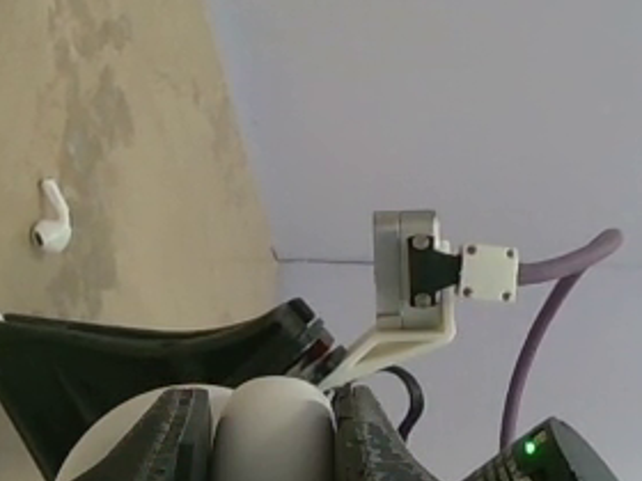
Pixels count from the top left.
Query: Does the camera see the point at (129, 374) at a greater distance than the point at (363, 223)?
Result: No.
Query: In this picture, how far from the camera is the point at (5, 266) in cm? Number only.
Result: 35.9
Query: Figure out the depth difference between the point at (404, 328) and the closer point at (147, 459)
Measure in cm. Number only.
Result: 19.5
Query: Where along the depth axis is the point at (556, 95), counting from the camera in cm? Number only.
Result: 79.0
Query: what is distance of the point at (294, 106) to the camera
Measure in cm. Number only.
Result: 82.1
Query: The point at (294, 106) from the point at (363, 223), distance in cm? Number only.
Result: 21.8
